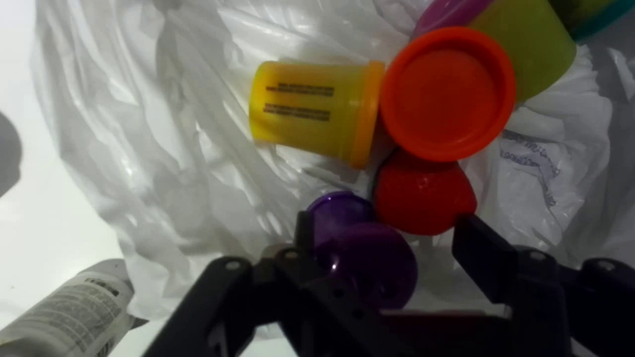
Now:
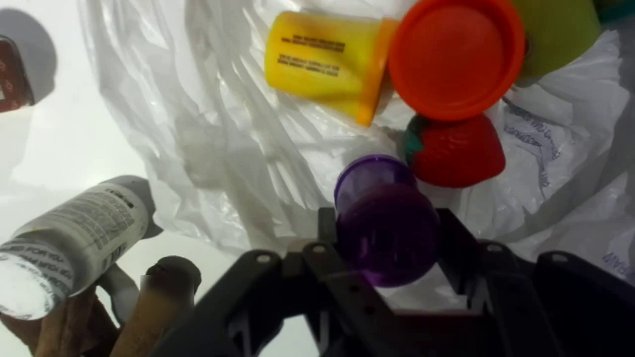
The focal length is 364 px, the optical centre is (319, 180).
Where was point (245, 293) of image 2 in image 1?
on the gripper
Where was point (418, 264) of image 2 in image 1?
moved
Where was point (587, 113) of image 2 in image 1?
[577, 126]
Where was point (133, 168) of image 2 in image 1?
[113, 251]
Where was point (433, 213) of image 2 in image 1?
moved
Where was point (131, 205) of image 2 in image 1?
[115, 293]
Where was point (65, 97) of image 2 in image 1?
[31, 184]
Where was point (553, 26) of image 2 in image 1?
[535, 46]
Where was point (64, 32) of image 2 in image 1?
[29, 118]
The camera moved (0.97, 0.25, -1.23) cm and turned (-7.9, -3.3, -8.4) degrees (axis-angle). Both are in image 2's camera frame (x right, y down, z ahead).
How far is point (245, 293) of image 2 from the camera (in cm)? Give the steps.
In image 1: it moves with the camera, so can't triangulate
Depth by eye ≈ 10.0 cm
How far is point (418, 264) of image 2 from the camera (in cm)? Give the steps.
In image 1: it moved, so can't triangulate
Depth by eye ≈ 14.0 cm
